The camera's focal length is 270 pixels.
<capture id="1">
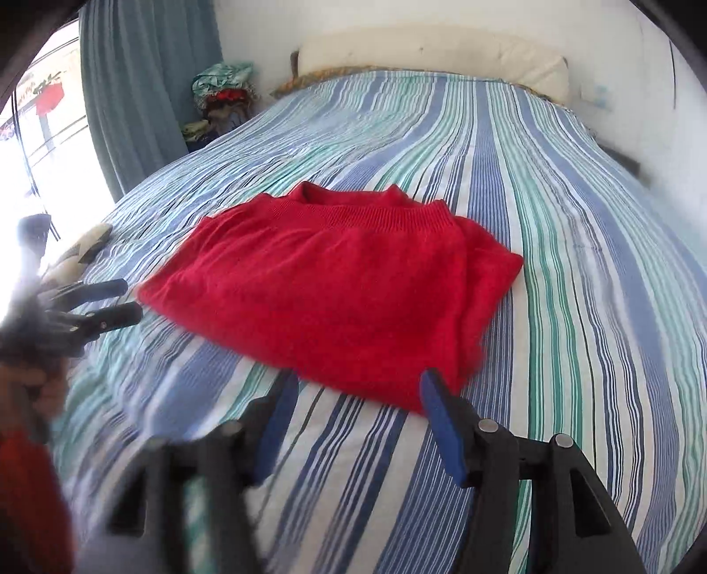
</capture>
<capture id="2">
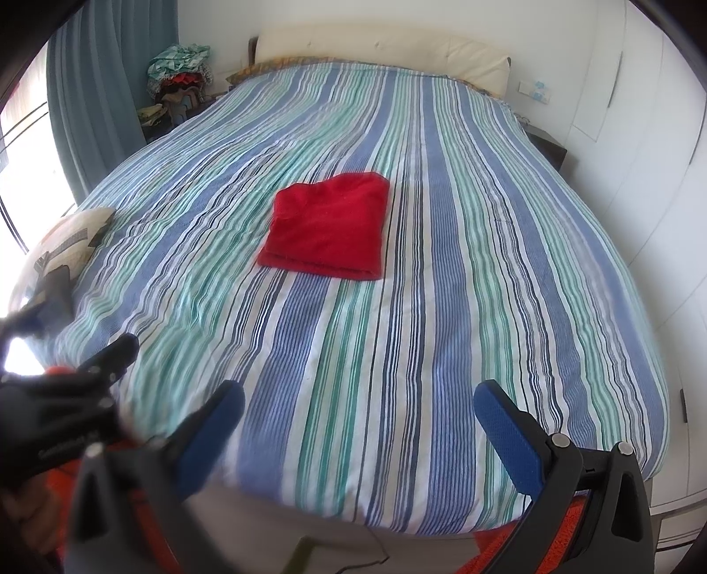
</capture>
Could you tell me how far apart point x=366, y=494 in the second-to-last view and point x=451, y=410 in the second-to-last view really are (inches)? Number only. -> 3.2
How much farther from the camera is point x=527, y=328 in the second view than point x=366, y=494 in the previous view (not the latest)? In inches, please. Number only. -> 8.6
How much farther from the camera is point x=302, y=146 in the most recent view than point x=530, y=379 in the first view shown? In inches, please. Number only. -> 20.4
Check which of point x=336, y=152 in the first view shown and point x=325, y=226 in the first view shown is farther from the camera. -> point x=336, y=152 in the first view shown
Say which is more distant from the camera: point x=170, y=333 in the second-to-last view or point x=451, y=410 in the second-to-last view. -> point x=170, y=333 in the second-to-last view
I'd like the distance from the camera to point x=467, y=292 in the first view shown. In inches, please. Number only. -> 8.0
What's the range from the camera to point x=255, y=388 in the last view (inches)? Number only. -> 11.0
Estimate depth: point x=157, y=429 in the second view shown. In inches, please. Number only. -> 9.3
